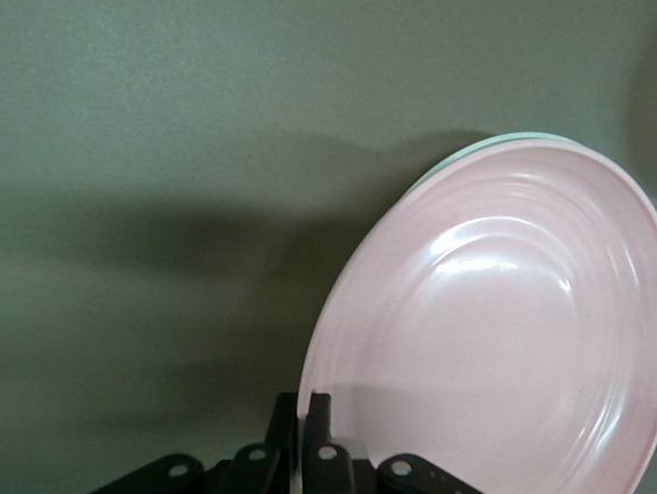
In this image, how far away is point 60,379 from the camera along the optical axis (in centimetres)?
20.7

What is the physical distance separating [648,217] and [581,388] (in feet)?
0.282

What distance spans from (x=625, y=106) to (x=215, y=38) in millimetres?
244

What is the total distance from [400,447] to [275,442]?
75 mm

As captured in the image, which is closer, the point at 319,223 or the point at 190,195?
the point at 190,195

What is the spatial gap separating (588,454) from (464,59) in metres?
0.210

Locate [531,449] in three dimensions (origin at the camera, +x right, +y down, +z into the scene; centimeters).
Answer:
(9.6, 9.6, 20.9)

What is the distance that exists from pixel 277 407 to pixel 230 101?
5.34 inches

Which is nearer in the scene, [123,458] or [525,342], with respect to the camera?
[525,342]

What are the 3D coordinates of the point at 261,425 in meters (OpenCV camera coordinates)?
(-0.037, 0.098, 0.243)

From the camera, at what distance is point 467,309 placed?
0.606 feet

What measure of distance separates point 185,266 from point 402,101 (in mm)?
136

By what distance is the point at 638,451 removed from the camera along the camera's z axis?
225mm

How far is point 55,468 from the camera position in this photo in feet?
0.704

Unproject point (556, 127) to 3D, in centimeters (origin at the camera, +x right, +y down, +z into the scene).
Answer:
(13.4, -7.0, 26.1)

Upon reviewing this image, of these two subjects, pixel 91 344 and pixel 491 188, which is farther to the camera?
pixel 91 344

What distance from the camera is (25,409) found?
205mm

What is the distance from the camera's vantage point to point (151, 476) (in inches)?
4.19

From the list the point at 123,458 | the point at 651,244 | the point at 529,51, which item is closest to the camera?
the point at 651,244

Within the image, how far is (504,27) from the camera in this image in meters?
0.237

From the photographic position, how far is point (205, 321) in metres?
0.222

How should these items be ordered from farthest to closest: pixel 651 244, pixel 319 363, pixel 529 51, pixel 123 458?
pixel 529 51
pixel 123 458
pixel 651 244
pixel 319 363

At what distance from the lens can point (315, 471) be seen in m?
0.109
